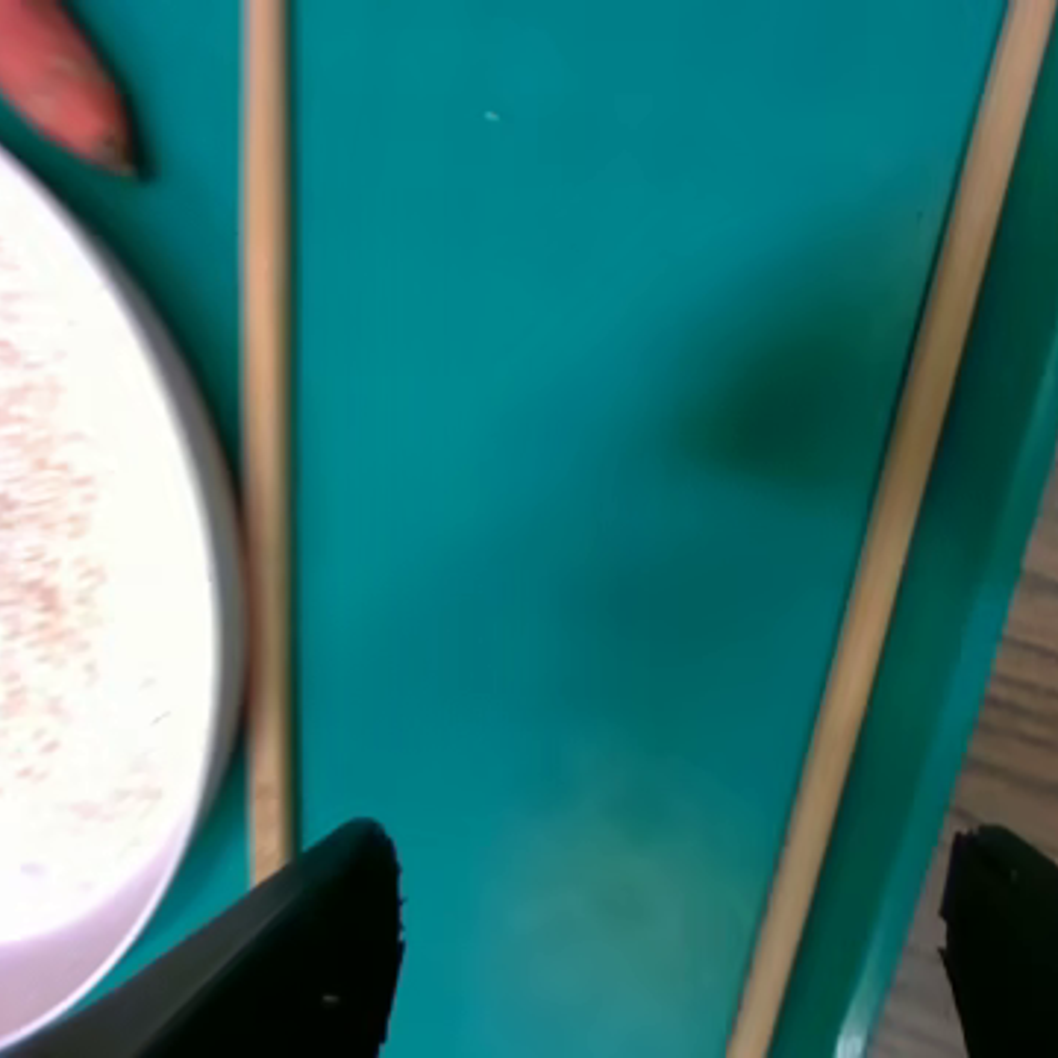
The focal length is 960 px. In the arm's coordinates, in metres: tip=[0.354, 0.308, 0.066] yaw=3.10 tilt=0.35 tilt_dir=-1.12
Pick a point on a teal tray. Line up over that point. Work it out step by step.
Teal tray: pixel (624, 189)
Where the gripper would land: (738, 690)
Error right in the image ≈ -0.019 m
Error up in the image ≈ 0.081 m
Image right, in the arm's axes = (cos(yaw), sin(yaw)) = (cos(3.10), sin(3.10)) = (-0.999, 0.042)
Image up, in the arm's axes = (-sin(yaw), cos(yaw)) = (-0.042, -0.999)
Move = error right · image right + error up · image up = -0.019 · (-0.999, 0.042) + 0.081 · (-0.042, -0.999) = (0.016, -0.082) m
Goal = tip + move = (0.354, 0.308) + (0.016, -0.082) = (0.370, 0.226) m
Distance to move = √(0.016² + (-0.082)²) = 0.084 m
Lined up to begin with (within 0.02 m)? 0.084 ≥ 0.02, so no
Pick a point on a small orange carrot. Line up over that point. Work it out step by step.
Small orange carrot: pixel (36, 77)
Where the gripper would land: (738, 690)
Error right in the image ≈ -0.113 m
Error up in the image ≈ 0.099 m
Image right, in the arm's axes = (cos(yaw), sin(yaw)) = (cos(3.10), sin(3.10)) = (-0.999, 0.042)
Image up, in the arm's axes = (-sin(yaw), cos(yaw)) = (-0.042, -0.999)
Move = error right · image right + error up · image up = -0.113 · (-0.999, 0.042) + 0.099 · (-0.042, -0.999) = (0.109, -0.104) m
Goal = tip + move = (0.354, 0.308) + (0.109, -0.104) = (0.463, 0.204) m
Distance to move = √(0.109² + (-0.104)²) = 0.151 m
Lined up to begin with (within 0.02 m)? 0.151 ≥ 0.02, so no
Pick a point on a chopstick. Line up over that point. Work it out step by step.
Chopstick: pixel (956, 248)
Where the gripper would land: (738, 690)
Error right in the image ≈ 0.031 m
Error up in the image ≈ 0.069 m
Image right, in the arm's axes = (cos(yaw), sin(yaw)) = (cos(3.10), sin(3.10)) = (-0.999, 0.042)
Image up, in the arm's axes = (-sin(yaw), cos(yaw)) = (-0.042, -0.999)
Move = error right · image right + error up · image up = 0.031 · (-0.999, 0.042) + 0.069 · (-0.042, -0.999) = (-0.034, -0.068) m
Goal = tip + move = (0.354, 0.308) + (-0.034, -0.068) = (0.320, 0.240) m
Distance to move = √((-0.034)² + (-0.068)²) = 0.076 m
Lined up to begin with (within 0.02 m)? 0.076 ≥ 0.02, so no
